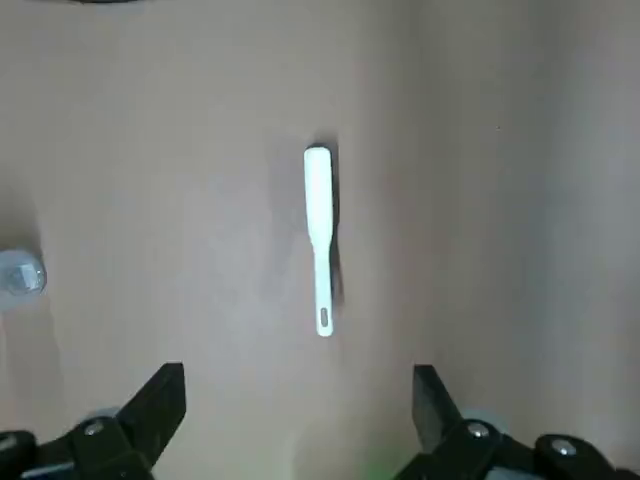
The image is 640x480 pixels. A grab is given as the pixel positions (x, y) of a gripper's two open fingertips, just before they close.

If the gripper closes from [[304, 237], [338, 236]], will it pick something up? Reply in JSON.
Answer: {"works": true}

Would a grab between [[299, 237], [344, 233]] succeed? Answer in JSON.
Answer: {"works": true}

